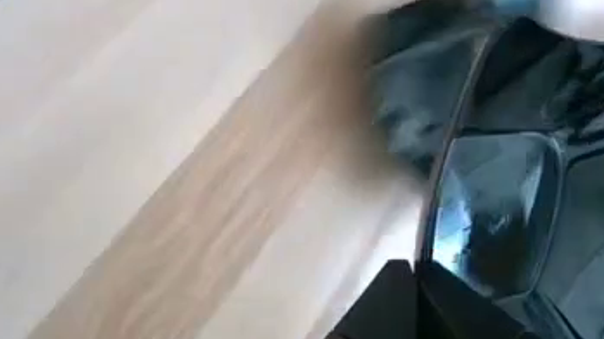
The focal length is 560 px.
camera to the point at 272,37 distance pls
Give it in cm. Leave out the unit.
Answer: 21.2
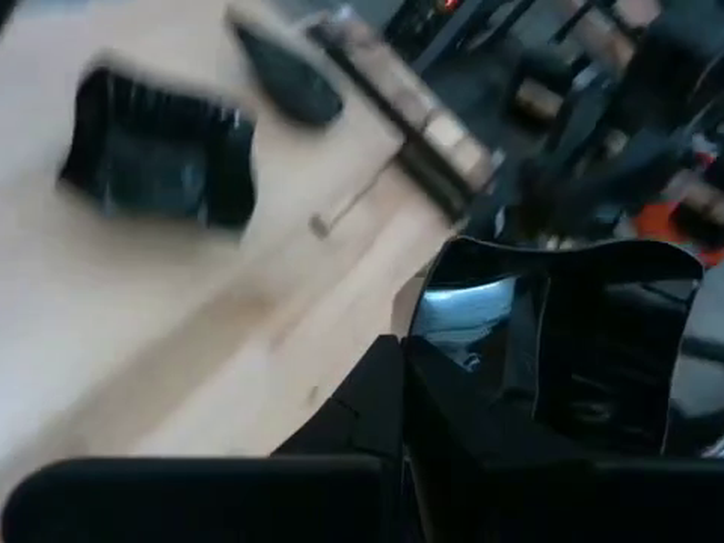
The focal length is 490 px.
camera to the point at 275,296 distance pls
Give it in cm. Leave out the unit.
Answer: 45.2
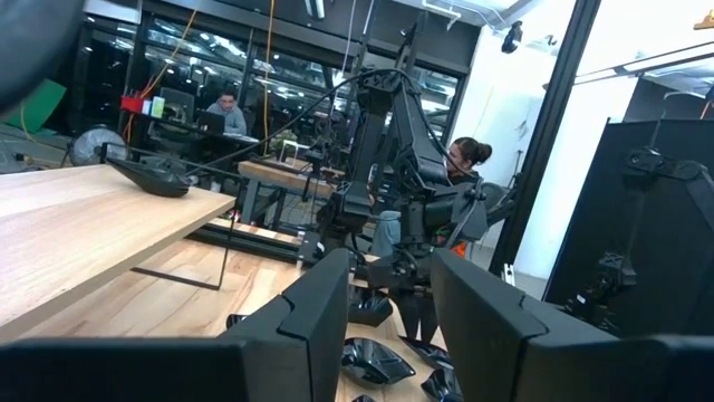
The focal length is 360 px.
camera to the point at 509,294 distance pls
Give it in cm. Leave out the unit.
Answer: 7.4
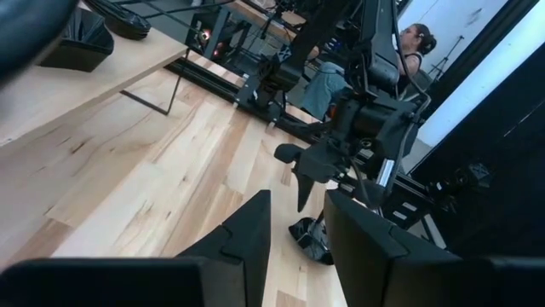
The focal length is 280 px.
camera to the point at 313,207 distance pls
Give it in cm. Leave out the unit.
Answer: 55.7
